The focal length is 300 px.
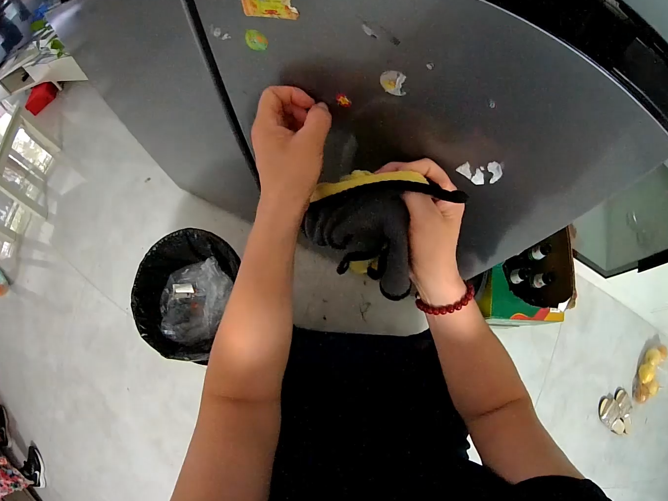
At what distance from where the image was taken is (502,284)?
567mm

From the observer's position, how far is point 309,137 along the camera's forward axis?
24.4 centimetres

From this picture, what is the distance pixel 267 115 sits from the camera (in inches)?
9.60

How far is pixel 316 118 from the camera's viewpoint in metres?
0.247

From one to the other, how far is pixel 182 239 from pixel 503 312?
690mm

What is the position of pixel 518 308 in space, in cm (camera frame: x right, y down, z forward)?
(39.7, 12.3, 55.9)

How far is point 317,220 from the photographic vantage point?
32.7cm

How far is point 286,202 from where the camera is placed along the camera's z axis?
24.9 centimetres

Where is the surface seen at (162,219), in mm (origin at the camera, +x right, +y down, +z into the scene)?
(-595, -108, 925)

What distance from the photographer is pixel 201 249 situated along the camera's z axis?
58.4 centimetres

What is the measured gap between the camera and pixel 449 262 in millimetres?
269

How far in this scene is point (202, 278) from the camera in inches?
23.38

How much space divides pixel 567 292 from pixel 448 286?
1.676 ft

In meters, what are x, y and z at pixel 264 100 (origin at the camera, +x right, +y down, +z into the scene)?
(-0.064, -0.137, 0.248)
